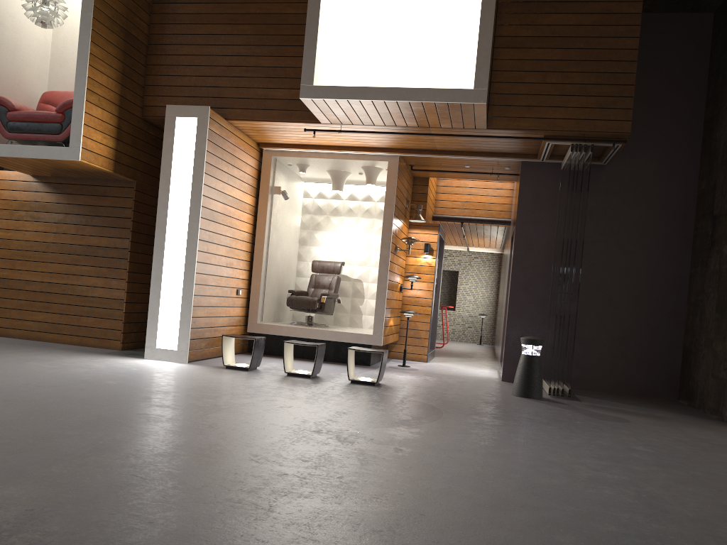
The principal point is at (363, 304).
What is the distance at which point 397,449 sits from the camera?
13.4ft

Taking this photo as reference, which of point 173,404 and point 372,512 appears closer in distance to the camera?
point 372,512

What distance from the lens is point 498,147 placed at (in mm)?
8142

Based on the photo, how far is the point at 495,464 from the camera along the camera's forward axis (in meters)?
3.91

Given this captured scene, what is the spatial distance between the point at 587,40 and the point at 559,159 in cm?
156

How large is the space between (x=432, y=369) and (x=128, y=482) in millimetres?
6839

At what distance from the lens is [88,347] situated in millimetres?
8279

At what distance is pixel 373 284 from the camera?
10579 millimetres

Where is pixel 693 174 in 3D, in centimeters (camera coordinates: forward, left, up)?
(822, -431, 170)

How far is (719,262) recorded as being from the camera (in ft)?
23.5

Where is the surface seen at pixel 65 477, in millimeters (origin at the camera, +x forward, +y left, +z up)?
(2914, 1380, -807)

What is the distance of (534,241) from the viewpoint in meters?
8.59

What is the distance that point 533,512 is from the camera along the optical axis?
3.03 meters

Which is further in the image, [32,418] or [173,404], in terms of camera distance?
[173,404]

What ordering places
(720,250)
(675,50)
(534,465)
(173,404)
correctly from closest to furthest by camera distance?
(534,465) → (173,404) → (720,250) → (675,50)

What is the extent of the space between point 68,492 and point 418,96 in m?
5.21

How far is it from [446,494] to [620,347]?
5.99 metres

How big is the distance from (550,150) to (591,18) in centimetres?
152

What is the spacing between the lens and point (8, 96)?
25.8 ft

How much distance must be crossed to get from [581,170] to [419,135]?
2.00 meters

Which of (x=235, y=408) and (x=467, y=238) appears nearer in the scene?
(x=235, y=408)

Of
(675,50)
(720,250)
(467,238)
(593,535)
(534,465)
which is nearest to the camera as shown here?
(593,535)

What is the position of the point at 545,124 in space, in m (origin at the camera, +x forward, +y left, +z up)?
(7.22, -2.09, 2.06)
